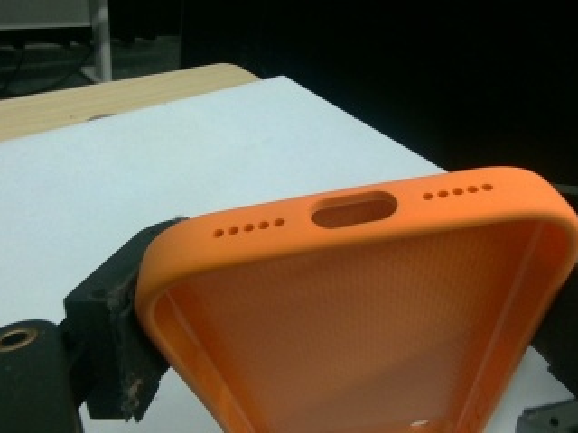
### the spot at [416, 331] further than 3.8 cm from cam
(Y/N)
Y

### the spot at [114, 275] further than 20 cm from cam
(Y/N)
N

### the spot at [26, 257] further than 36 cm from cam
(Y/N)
N

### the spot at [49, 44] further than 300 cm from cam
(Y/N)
N

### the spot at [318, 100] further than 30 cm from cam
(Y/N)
Y

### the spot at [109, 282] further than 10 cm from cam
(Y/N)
N

